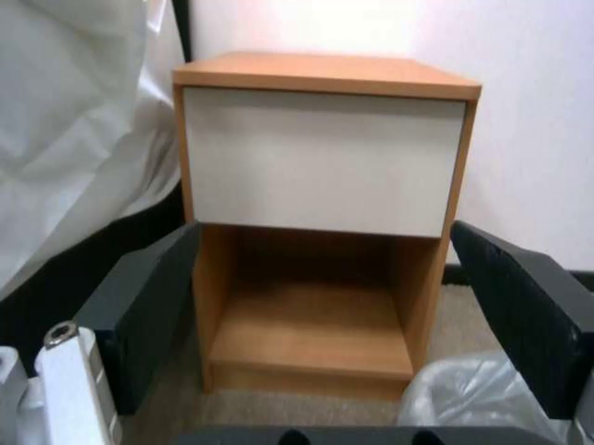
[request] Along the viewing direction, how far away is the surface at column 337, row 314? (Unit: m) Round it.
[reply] Around 0.63 m.
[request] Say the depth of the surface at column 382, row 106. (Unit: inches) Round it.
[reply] Close to 15 in.
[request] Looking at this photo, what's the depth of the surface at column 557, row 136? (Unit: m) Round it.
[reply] Estimated at 0.69 m.
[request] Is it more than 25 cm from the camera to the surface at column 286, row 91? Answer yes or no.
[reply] yes
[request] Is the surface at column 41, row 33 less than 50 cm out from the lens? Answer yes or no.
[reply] yes
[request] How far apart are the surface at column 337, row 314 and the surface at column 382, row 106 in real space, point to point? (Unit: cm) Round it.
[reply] It's about 36 cm.
